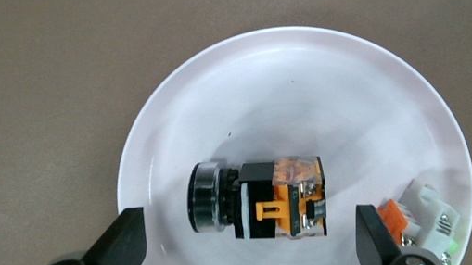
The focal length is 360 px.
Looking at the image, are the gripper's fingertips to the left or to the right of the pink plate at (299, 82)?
left
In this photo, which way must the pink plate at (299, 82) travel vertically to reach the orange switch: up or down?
down
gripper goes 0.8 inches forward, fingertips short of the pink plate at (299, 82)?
yes
